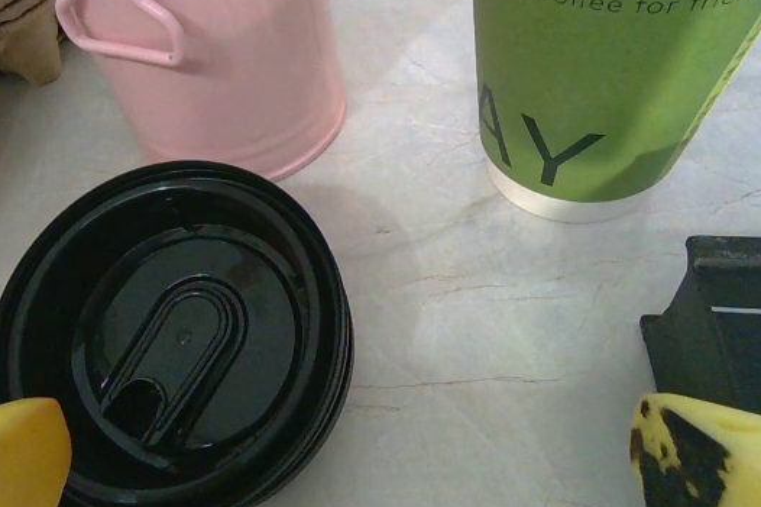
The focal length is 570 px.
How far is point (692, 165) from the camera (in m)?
0.205
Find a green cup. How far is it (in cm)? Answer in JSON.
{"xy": [621, 13], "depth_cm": 12.5}
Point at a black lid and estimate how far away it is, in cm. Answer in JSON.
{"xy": [177, 310], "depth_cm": 15.8}
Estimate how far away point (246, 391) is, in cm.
14.7
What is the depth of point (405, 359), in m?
0.172
